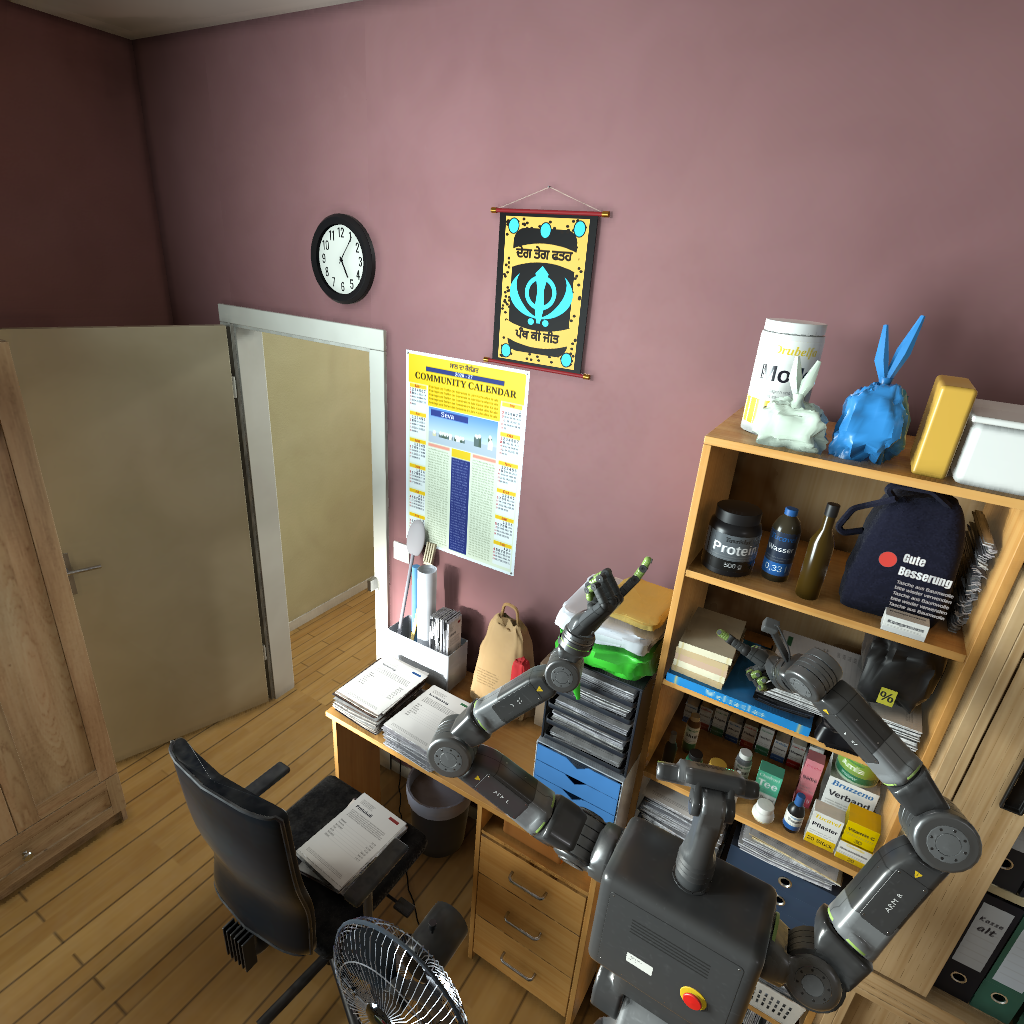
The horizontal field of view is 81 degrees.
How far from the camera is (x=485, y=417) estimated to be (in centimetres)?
200.8

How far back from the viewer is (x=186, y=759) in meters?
1.457

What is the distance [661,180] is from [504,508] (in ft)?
3.542

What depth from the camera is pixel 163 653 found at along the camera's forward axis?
2.805m

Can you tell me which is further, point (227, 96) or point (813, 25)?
point (227, 96)

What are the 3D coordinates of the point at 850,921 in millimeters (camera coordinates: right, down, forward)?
(563, 681, 997)

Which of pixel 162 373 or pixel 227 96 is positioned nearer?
pixel 227 96

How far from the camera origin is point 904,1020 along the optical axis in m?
1.426

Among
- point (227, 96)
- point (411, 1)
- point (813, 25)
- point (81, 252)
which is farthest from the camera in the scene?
point (81, 252)

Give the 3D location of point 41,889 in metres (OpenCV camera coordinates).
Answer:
(-1.791, 1.437, 2.285)

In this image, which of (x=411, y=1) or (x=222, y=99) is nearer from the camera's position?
(x=411, y=1)

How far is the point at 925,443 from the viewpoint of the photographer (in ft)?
3.542

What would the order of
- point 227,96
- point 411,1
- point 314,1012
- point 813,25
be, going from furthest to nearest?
point 227,96, point 314,1012, point 411,1, point 813,25

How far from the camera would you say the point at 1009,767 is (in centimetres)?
112.1

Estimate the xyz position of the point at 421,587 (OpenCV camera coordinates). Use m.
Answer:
(-0.336, 0.280, 2.228)

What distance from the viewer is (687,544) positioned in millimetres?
1355

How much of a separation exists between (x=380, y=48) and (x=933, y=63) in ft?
4.789

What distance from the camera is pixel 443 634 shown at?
2229 millimetres

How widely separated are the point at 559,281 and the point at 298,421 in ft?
7.435

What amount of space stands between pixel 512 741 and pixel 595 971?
0.904 metres

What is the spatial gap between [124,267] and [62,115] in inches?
20.97

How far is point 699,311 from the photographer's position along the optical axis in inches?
61.33

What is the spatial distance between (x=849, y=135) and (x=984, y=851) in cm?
150.2
